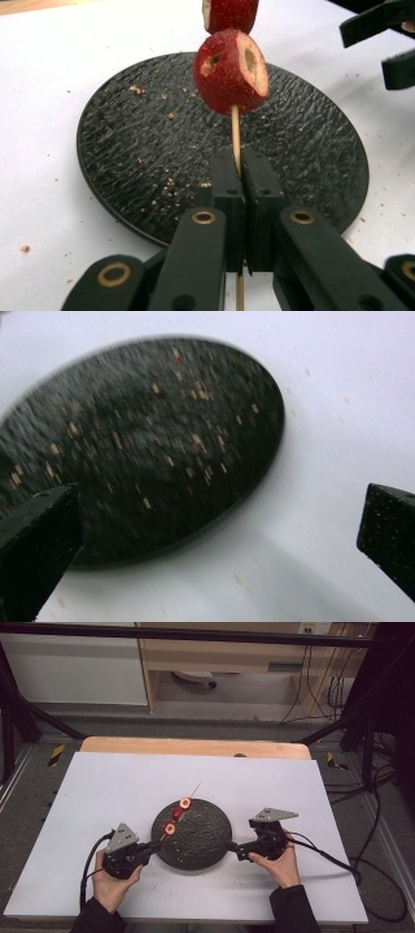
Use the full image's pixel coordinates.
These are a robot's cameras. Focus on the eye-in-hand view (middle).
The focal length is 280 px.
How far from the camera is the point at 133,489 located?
170 millimetres

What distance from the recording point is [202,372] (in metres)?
0.22

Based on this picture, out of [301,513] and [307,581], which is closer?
[307,581]

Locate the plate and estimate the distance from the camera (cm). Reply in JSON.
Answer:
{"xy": [133, 441], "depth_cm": 19.7}

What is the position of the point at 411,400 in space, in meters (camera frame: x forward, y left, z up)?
(0.195, -0.137, 0.044)

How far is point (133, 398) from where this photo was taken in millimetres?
224

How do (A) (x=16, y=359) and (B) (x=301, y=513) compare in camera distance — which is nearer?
(B) (x=301, y=513)

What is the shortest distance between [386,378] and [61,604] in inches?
10.13

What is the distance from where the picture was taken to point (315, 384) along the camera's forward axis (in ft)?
0.72

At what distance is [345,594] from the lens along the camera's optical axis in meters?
0.13

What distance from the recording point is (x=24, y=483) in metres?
0.18

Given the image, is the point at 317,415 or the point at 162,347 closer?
the point at 317,415

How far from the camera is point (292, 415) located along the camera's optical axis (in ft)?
0.67

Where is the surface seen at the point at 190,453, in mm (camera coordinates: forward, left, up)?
(180, 11, 8)

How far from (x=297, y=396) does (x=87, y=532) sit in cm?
17.2

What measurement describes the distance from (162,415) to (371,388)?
0.500 feet

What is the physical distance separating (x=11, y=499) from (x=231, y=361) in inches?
7.09

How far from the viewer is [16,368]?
30.6 cm
